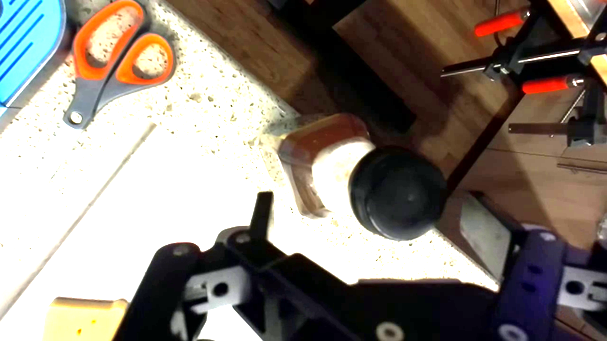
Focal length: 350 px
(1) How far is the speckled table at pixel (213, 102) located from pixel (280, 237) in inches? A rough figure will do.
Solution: around 10 inches
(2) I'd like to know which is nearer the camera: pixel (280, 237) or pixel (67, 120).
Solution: pixel (67, 120)
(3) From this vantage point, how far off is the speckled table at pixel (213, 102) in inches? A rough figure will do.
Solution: around 13 inches
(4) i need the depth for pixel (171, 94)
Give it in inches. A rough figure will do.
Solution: around 12 inches
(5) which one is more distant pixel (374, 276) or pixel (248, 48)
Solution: pixel (248, 48)
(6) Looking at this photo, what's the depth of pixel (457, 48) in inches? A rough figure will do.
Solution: around 52 inches
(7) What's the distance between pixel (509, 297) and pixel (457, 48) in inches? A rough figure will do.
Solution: around 57 inches
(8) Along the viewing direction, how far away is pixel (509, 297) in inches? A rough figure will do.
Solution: around 3 inches
